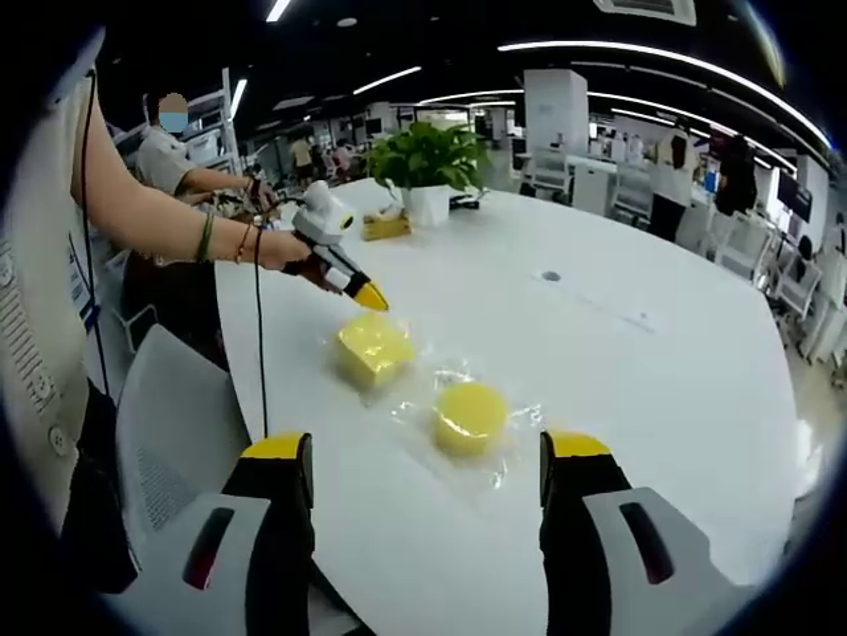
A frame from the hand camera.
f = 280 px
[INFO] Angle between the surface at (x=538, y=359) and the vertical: 90 deg
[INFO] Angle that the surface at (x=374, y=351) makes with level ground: 2 deg
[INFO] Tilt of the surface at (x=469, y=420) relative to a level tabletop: 3 deg
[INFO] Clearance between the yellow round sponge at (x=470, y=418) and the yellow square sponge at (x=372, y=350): 0.07 meters
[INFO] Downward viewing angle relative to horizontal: 37 deg
